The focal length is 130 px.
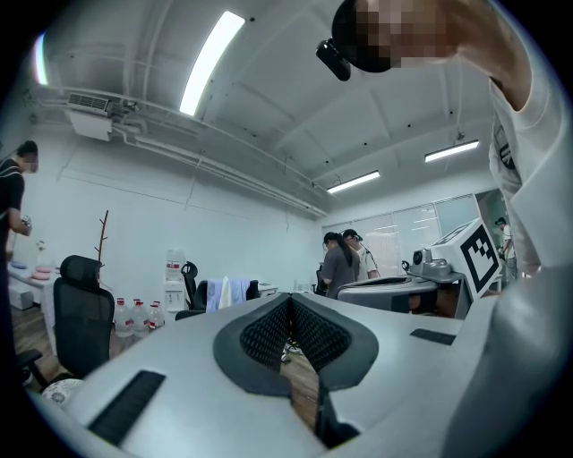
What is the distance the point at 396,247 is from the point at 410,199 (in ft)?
4.100

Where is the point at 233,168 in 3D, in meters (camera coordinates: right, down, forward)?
(-0.929, -1.011, 2.125)

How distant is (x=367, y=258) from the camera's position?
1.410 meters

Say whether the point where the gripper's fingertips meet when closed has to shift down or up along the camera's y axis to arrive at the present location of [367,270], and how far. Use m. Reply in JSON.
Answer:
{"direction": "down", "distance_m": 0.445}

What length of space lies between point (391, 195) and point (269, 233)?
329.5 cm

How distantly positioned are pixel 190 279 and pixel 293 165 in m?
3.249

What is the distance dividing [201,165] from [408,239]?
4499 millimetres

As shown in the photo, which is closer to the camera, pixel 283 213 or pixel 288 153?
pixel 288 153

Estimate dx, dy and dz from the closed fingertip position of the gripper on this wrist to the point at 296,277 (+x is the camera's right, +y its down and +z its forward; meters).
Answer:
(0.248, 1.319, 3.414)

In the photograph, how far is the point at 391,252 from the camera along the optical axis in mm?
2792

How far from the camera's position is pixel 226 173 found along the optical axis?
218.2 centimetres

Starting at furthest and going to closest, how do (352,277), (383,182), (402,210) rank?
(383,182), (402,210), (352,277)

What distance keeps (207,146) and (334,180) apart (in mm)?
3355

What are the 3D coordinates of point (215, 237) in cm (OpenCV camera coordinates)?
(-131.7, 18.8, 229.8)

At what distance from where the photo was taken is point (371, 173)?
2295 mm

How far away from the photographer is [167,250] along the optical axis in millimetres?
1587

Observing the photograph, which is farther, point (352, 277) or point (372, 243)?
point (372, 243)

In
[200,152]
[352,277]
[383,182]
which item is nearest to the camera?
[352,277]

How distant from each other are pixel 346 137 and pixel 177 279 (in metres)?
4.028

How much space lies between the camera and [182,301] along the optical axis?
1469 millimetres

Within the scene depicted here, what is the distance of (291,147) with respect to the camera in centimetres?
284.1

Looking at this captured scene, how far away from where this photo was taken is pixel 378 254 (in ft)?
9.902

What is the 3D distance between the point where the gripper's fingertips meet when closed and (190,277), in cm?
159.1

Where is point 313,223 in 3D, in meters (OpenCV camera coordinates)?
(0.911, -0.142, 4.593)

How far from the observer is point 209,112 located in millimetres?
1714

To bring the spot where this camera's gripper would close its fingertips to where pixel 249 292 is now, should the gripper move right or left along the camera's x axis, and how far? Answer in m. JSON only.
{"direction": "left", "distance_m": 0.211}

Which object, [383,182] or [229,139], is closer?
[229,139]
